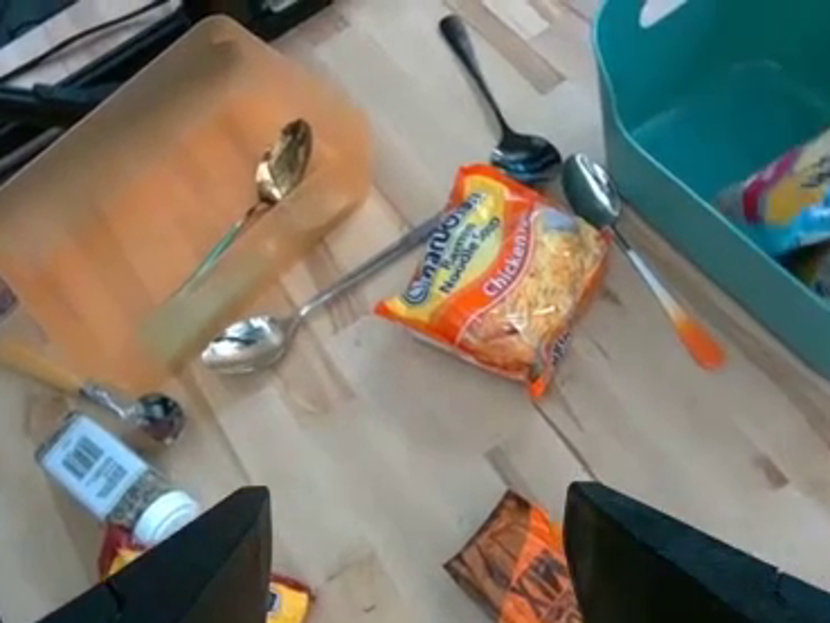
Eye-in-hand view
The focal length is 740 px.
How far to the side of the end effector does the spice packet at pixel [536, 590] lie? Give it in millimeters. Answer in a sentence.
For the fingers to line up with the spice packet at pixel [536, 590], the hand should shift 82 millimeters right.

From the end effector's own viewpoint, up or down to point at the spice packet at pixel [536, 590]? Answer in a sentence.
To aim directly at the spice packet at pixel [536, 590], the end effector must shift, in its own camera frame, down.

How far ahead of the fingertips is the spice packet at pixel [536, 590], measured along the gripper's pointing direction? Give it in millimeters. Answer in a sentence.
The fingertips would draw even with the spice packet at pixel [536, 590] after a forward move of 240 millimeters.

